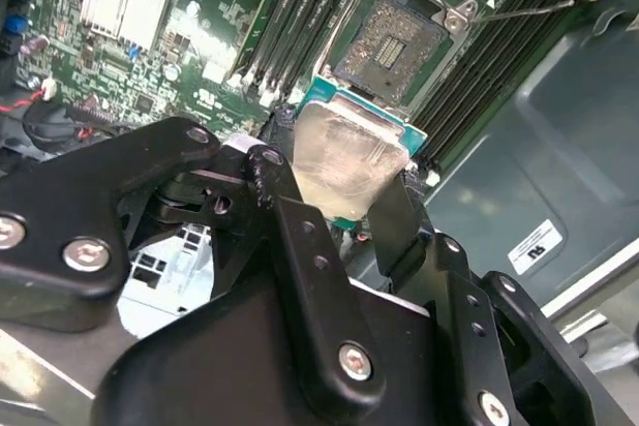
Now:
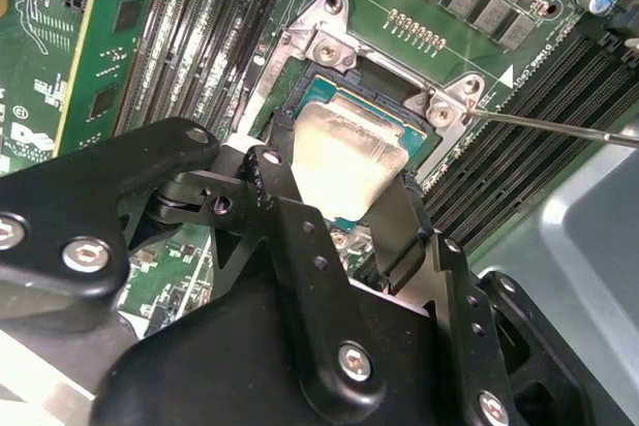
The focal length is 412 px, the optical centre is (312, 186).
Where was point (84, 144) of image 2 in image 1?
[255, 33]
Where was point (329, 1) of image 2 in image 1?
out of view
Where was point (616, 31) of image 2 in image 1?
out of view
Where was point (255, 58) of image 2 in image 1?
out of view
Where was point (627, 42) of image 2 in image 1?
out of view
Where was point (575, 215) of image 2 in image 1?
[535, 92]
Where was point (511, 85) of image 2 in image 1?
[493, 7]
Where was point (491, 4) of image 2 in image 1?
out of view
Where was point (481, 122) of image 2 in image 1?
[476, 31]
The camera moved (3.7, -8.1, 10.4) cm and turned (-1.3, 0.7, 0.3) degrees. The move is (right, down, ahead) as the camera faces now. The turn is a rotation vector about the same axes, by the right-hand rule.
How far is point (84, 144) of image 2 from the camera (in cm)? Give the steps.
In image 1: (255, 33)
Lens distortion: small
With the camera's turn undone = (255, 33) rotated by (1.3, -0.7, -0.3) degrees = (249, 22)
Shift in x = 249 - 84 = 165 px
Pixels from centre = 249 - 312 = -63 px
Depth = (focal length · move right - pixels from centre · move ahead) / shift = (412 · 3.7 - (-63) · 10.4) / 165 = (1524.4 - (-655.2)) / 165 = 2179.6 / 165 = 13.2 cm
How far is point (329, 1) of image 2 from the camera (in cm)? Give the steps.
In image 1: out of view, so can't triangulate
Depth ≈ 12.8 cm
